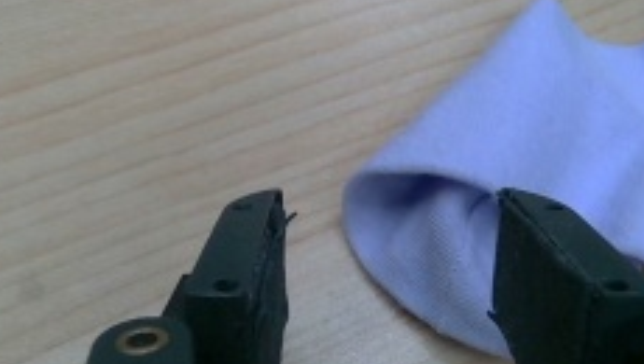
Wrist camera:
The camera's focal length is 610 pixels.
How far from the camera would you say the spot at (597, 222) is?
138 millimetres
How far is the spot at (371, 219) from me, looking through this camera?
145 millimetres
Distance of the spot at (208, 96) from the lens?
171 millimetres
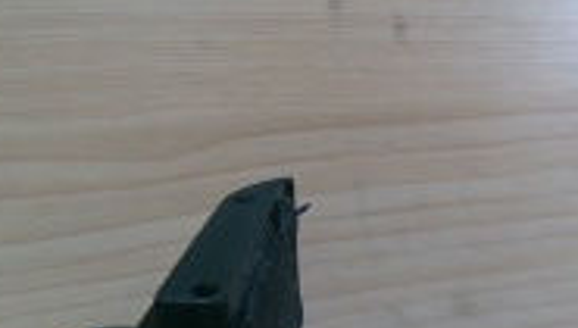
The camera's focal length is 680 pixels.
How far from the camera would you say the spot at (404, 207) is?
178 millimetres
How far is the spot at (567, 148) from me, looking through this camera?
191 millimetres
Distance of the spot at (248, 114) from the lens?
200 millimetres
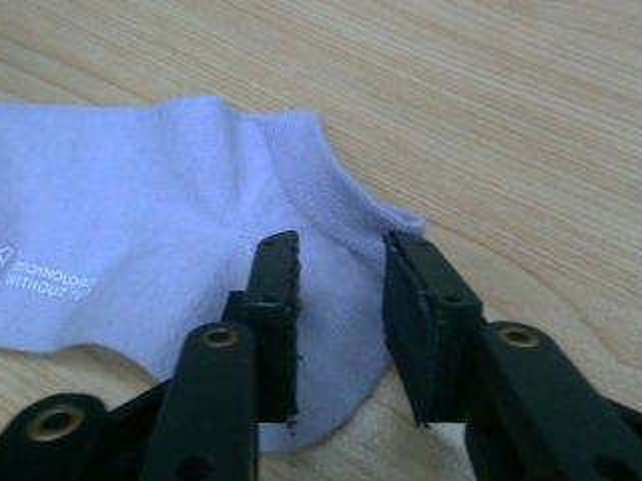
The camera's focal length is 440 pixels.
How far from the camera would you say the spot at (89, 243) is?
105 millimetres
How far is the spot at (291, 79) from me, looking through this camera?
152 millimetres
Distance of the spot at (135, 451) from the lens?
60 millimetres
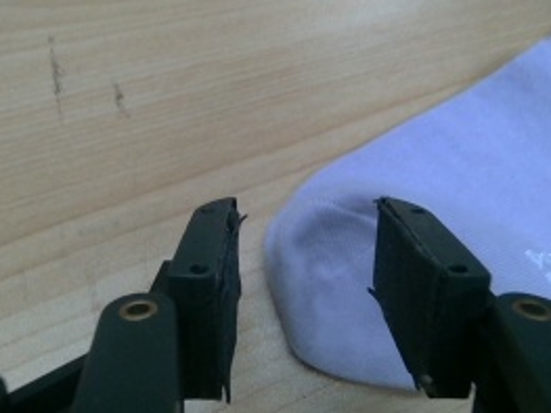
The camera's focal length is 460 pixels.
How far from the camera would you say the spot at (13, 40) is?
172 millimetres
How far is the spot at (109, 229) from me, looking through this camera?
139 millimetres
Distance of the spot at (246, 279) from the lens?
133 millimetres
